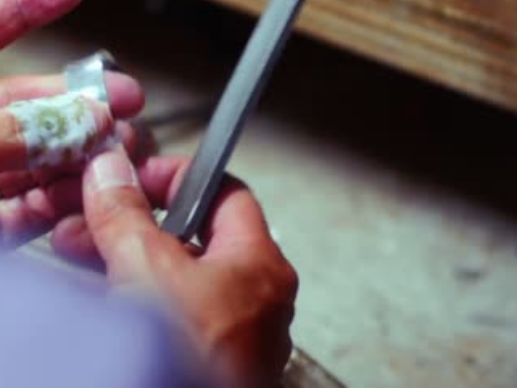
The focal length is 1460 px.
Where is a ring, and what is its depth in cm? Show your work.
Location: (90, 76)
Opposite edges: (70, 92), (113, 57)
Size in the image = sqrt((113 - 70)**2 + (92 - 57)**2) = 55 px
Actual size ~ 2.3 cm
Distance = focal length * actual size / size in the image = 1460 * 2.3 / 55 = 61.1 cm
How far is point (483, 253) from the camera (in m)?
0.745
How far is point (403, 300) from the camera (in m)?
0.725
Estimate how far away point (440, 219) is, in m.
0.762
